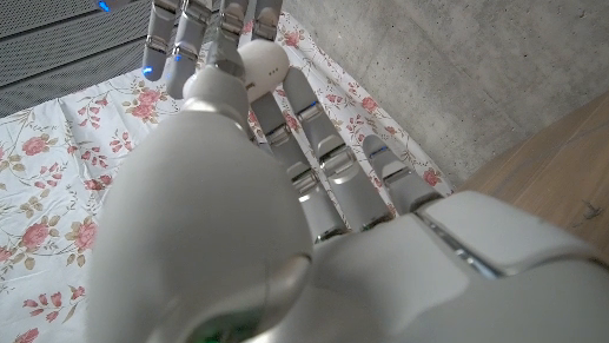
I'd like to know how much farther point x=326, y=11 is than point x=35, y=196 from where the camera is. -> 47.7 cm
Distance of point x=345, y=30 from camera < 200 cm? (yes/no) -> yes
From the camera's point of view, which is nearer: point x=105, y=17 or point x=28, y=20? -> point x=28, y=20
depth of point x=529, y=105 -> 67.2 cm
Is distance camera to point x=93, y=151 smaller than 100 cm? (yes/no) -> yes
